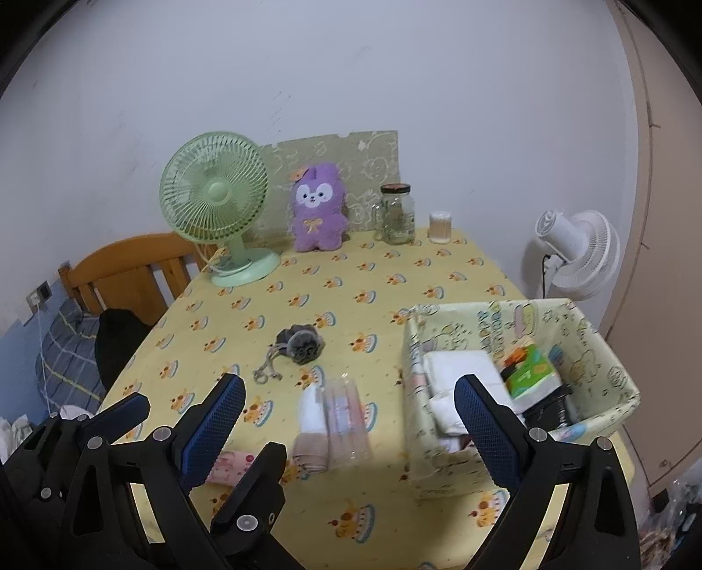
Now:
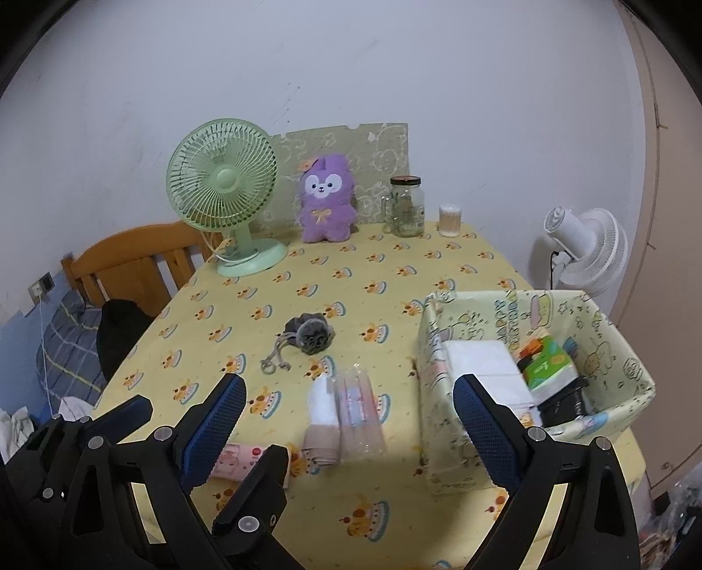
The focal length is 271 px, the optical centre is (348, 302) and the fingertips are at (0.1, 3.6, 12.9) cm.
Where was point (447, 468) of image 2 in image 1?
[424, 476]
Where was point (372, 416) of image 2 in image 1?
[358, 425]
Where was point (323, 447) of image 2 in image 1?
[312, 454]
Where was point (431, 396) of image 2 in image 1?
[411, 407]
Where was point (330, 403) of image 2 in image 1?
[319, 412]
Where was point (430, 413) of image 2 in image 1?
[410, 423]
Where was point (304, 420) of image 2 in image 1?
[294, 428]
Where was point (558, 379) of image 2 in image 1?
[541, 388]
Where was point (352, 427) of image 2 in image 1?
[340, 435]
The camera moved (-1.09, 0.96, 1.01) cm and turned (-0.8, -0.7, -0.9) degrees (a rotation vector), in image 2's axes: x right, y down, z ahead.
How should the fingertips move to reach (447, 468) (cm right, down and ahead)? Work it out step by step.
Match in image 1: (424, 476)
Lens distortion: too large to triangulate
Depth by eye ≈ 12.9 cm
Right of the camera ≈ 5.8 cm
Down from the camera ≈ 9.7 cm
Offset = (right, down, depth) − fingertips = (5.8, 9.7, 12.9) − (0.1, 3.6, 12.9) = (5.7, 6.1, 0.0) cm
Is that point where the fingertips would close? no
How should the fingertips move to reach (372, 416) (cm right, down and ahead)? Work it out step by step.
Match in image 1: (358, 425)
Lens distortion: small
Corrected for the turn = (358, 425) rotated by (0.8, 0.7, 0.9) degrees = (359, 421)
Disparity in x = 359 − 372 = -13 px
Pixels from centre = 359 − 348 = 11 px
Depth = (focal length × move right − pixels from centre × move ahead) / disparity = (271 × (-1.09) − 11 × 1.01) / (-13) = (-295.39 − 11.11) / (-13) = -306.5 / (-13) = 23.6 cm
Right of the camera ≈ 2.2 cm
Down from the camera ≈ 10.7 cm
Offset = (right, down, depth) − fingertips = (2.2, 10.7, 23.6) − (0.1, 3.6, 12.9) = (2.1, 7.1, 10.7) cm
Is that point where the fingertips would close? no
